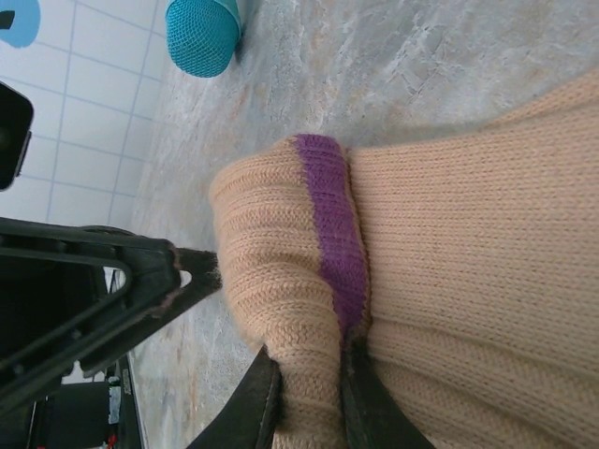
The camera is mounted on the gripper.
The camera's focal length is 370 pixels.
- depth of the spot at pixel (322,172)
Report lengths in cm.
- approx. 10.3 cm
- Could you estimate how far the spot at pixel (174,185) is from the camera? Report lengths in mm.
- approx. 357 mm
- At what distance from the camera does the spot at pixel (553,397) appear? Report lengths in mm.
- approx. 64 mm
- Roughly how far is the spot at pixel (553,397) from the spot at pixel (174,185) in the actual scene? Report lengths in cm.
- approx. 34.6 cm
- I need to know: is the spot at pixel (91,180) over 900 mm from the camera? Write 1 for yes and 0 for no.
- 0
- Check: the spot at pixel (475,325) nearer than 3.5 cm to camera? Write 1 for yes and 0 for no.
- 0
